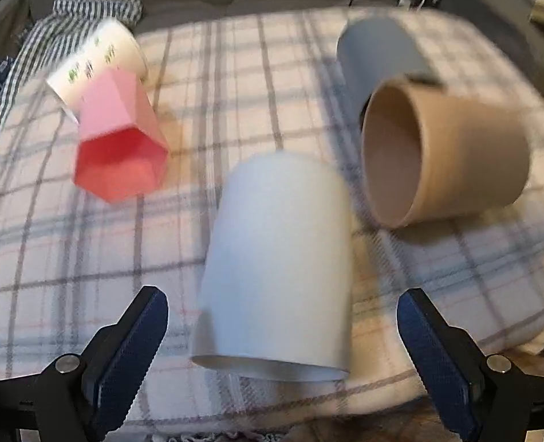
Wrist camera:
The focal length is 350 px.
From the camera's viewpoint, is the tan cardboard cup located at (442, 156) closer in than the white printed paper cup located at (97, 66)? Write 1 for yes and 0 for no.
1
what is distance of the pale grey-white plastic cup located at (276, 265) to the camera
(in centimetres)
12cm
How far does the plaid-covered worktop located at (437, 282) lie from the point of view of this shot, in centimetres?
20cm
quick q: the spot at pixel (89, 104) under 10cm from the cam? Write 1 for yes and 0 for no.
0
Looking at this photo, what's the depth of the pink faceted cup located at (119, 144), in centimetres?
20cm
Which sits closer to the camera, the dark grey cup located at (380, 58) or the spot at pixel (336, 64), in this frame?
The dark grey cup located at (380, 58)
